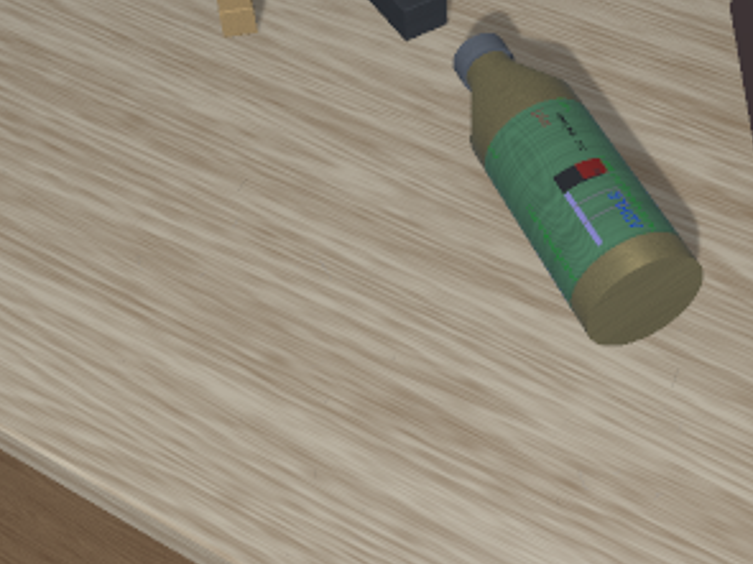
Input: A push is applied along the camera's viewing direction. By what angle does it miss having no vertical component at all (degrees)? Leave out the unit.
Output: 52
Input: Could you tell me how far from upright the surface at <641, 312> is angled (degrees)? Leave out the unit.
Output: 0
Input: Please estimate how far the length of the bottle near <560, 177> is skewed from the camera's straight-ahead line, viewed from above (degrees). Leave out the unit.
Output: 17
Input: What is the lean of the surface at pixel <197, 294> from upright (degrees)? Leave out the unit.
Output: 90
